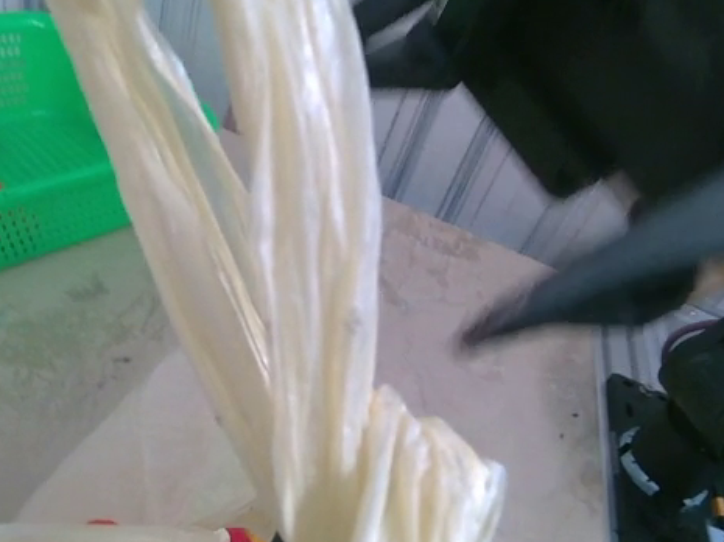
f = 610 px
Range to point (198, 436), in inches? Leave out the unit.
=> 15.9
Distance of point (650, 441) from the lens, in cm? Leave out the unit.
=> 48.1
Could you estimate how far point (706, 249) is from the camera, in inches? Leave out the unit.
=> 4.7
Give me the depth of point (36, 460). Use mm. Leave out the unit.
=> 358
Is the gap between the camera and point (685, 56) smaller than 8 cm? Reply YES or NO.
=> NO.
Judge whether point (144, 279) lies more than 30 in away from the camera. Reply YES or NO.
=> NO.
